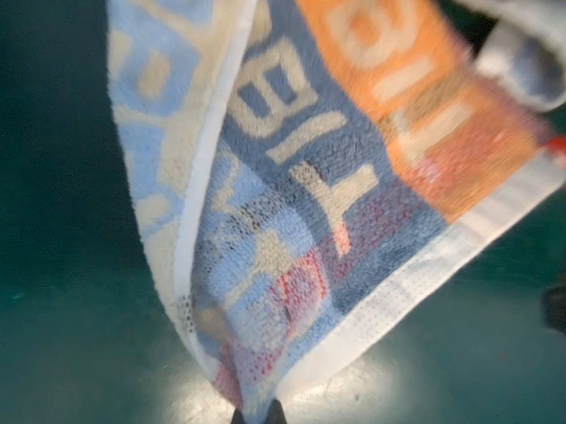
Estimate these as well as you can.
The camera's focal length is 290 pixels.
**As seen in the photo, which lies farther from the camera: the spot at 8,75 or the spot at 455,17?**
the spot at 455,17

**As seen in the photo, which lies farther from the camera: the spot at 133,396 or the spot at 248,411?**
the spot at 133,396

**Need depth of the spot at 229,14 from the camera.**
approx. 0.123 meters

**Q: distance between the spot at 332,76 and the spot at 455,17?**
approx. 0.069 meters

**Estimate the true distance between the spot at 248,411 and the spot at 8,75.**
approx. 0.163 meters

